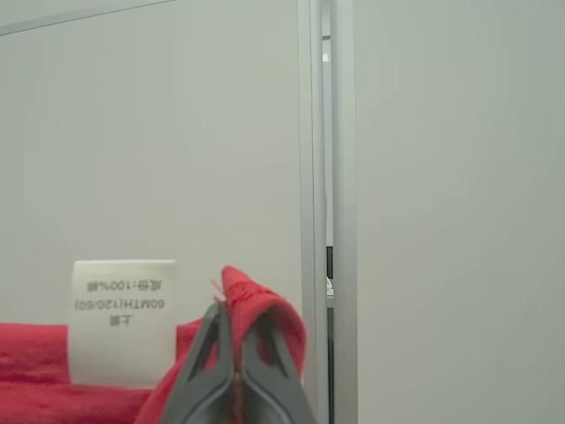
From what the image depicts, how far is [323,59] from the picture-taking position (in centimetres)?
72.2

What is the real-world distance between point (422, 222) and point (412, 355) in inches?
7.34

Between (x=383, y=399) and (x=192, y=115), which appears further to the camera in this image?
(x=192, y=115)

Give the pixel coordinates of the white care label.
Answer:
(123, 323)

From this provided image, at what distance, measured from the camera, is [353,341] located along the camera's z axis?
627 mm

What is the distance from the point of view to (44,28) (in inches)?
33.95

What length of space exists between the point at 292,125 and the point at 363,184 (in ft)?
0.480

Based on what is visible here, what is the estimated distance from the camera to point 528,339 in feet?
1.885

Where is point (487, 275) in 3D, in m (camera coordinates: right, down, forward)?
(0.270, 0.086, 0.603)

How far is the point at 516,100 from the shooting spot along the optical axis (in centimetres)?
64.2

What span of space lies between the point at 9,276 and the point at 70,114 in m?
0.329

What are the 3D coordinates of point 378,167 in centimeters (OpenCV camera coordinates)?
(13.6, -6.2, 67.0)

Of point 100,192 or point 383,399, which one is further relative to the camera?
point 100,192

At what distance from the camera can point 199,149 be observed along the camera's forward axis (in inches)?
28.89

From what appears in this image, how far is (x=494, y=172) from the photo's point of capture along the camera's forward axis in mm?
629

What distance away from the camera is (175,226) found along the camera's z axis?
0.712 m

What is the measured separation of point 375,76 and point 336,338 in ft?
1.293

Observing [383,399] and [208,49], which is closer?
[383,399]
